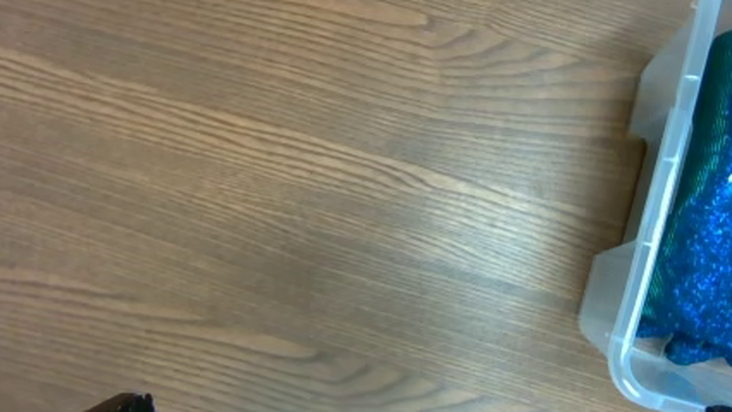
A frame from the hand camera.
### Distance of the point at 212,143 from the lens?
A: 39.2 inches
B: 8.8 inches
C: 18.6 inches
C: 18.6 inches

### What's the distance from my viewpoint to the point at 486,145?
A: 17.7 inches
B: 36.5 inches
C: 4.2 inches
D: 8.6 inches
A: 17.7 inches

### At what distance from the camera does the point at 154,324 appear?
A: 18.2 inches
B: 32.0 inches
A: 18.2 inches

